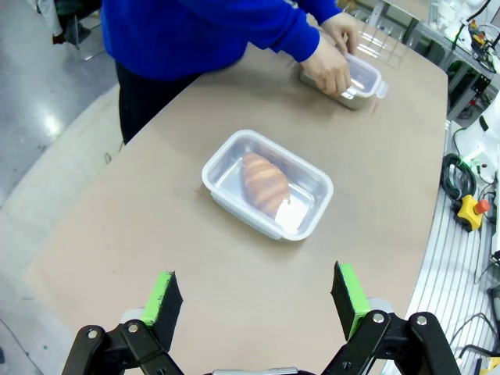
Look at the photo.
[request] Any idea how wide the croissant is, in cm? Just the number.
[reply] 9.5
